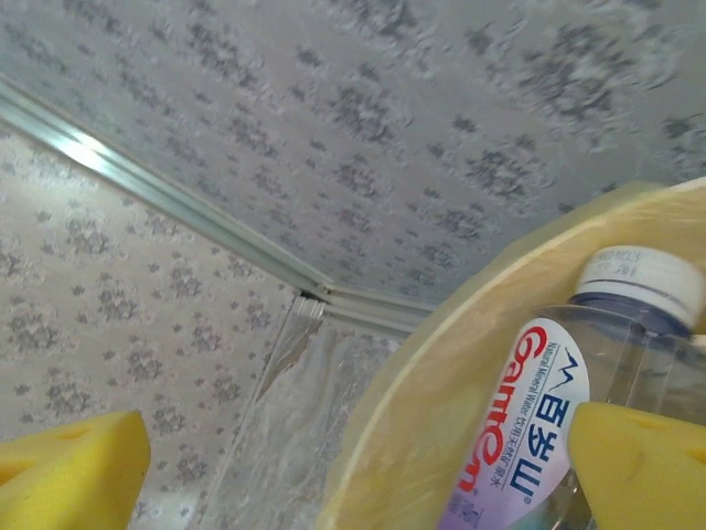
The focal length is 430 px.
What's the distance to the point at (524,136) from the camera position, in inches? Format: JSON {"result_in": 8.3}
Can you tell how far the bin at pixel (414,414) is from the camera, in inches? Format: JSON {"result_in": 5.9}
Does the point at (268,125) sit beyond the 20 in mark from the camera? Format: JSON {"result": false}
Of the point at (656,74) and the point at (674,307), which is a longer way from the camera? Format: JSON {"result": "point at (656,74)"}
